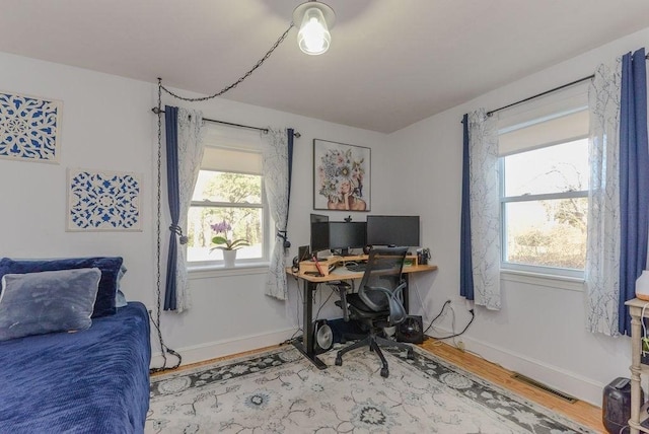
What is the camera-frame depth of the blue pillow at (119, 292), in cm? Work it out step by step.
Opposite edges: (121, 265), (121, 307)
Real span across the line of sight ~ 31.2 cm
Span in pixels = 307 - 265 = 42 px
Focal length ~ 300 px
Depth = focal length * real span / span in pixels = 300 * 31.2 / 42 = 222.9 cm
